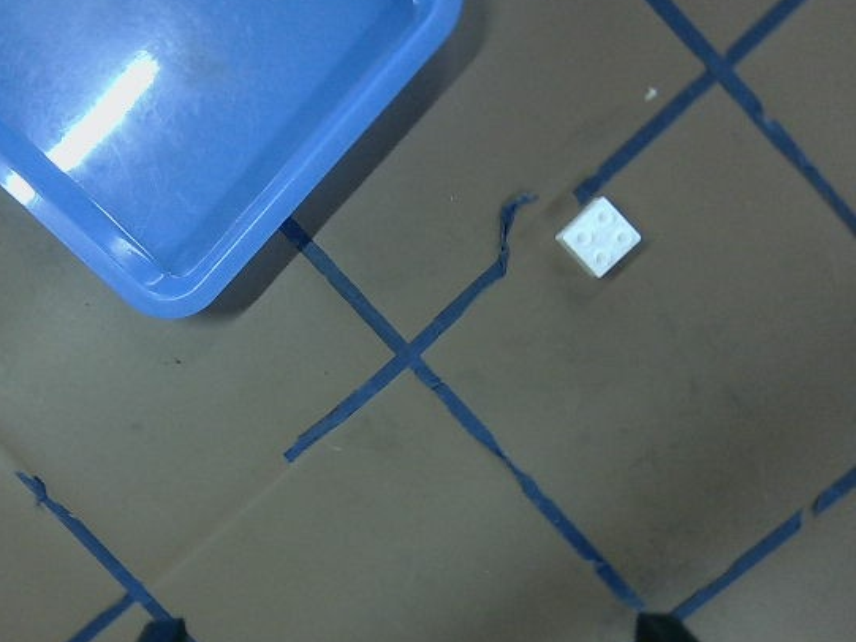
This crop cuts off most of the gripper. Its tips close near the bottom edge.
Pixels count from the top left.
Ignoring sideways offset, the blue tray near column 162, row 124 is ahead of the fingertips along the tool axis by 30.2 cm.
Before approaching the blue tray, the arm must first move 12.8 cm left and 17.2 cm up.
In camera coordinates, the white block has a depth of 41.4 cm.
According to the wrist camera, the white block sits relative to the claw's center line at 10.4 cm up.
To center on the white block, the arm must translate right.
